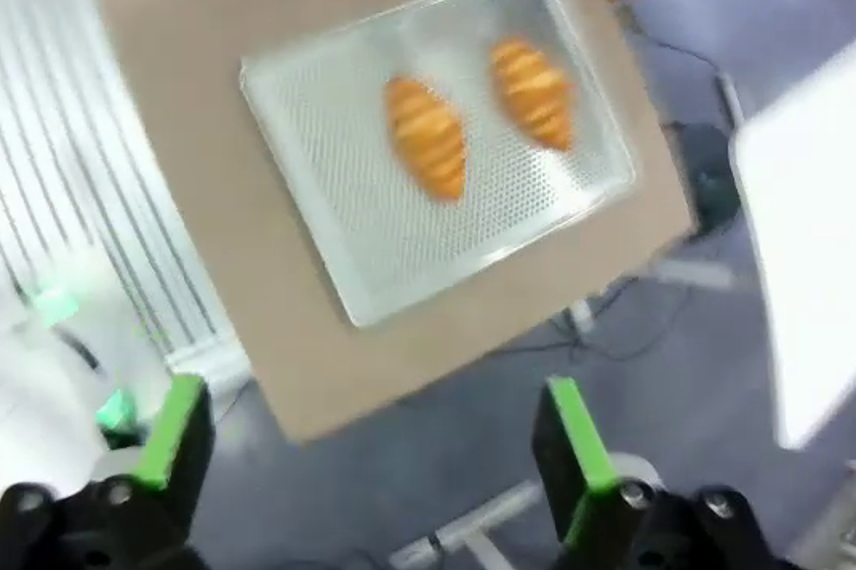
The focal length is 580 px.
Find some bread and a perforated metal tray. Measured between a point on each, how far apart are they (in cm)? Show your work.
Bread: pixel (428, 136), depth ≈ 57.9 cm
Perforated metal tray: pixel (396, 245), depth ≈ 61.6 cm
Difference in the image plane ≈ 11.5 cm
Depth difference = 61.6 - 57.9 = 3.7 cm
Straight-line distance = sqrt(difference in the image plane^2 + depth difference^2) = sqrt(11.5^2 + 3.7^2) = 12.1 cm
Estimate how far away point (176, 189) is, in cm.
56.2
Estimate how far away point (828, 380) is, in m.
0.840
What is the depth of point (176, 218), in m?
0.687
